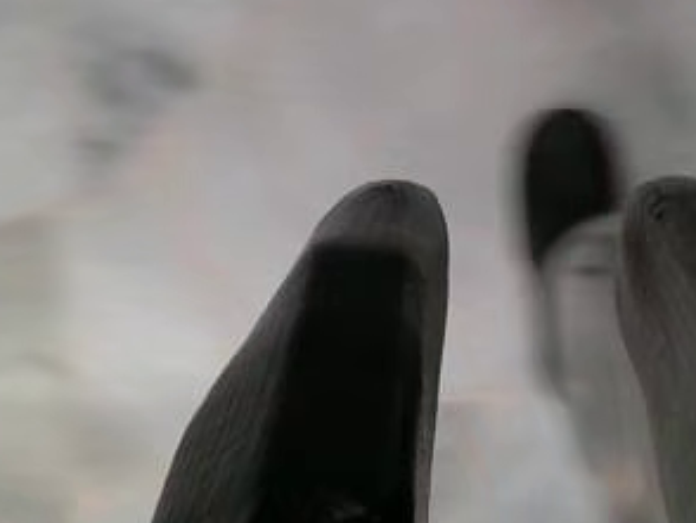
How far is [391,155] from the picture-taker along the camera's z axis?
62.3 cm

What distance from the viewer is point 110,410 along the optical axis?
0.714 m

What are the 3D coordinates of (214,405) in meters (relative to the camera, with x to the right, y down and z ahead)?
(-0.009, 0.010, 0.071)

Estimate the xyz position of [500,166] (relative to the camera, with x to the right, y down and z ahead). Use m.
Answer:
(0.098, -0.061, 0.612)

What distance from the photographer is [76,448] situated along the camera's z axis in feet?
2.396

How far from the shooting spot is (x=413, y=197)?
0.305ft

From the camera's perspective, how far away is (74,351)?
2.351 feet

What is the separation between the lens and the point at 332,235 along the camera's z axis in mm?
84

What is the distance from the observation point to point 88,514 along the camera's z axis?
28.97 inches

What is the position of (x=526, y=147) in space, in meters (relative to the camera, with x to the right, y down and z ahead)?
(0.111, -0.070, 0.586)

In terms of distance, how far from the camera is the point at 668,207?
0.286 ft

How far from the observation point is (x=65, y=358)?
72.1 centimetres
